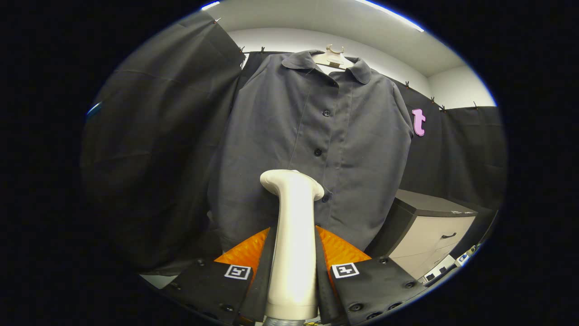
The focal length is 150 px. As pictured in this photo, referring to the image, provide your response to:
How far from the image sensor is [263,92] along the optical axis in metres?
0.288

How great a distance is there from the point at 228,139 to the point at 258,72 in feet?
0.726

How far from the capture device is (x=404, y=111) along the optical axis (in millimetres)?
279

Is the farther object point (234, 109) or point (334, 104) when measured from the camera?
point (334, 104)

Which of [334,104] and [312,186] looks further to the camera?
[334,104]

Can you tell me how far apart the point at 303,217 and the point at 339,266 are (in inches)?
2.41

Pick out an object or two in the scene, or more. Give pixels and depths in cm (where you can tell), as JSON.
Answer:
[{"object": "light strip", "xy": [394, 15]}, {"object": "cream-white garment steamer", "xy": [293, 235], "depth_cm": 10.2}, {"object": "small cabinet", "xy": [434, 231]}, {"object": "dark grey button-up shirt", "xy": [312, 145], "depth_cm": 29.0}, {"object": "pale hanger", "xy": [334, 56]}]

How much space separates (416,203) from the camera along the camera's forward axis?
302 mm

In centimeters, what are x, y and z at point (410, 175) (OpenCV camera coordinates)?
(94.9, 6.5, 92.9)

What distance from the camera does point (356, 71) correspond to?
27.2 centimetres

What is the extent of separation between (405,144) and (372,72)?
26.8cm

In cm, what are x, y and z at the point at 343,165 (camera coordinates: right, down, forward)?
(10.4, -0.9, 29.3)

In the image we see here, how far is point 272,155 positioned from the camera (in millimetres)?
290

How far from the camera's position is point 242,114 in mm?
273

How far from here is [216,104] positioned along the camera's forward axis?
2.661ft

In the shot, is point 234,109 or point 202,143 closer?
point 234,109

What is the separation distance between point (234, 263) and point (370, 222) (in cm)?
32.1

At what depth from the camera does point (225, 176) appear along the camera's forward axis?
0.891 ft
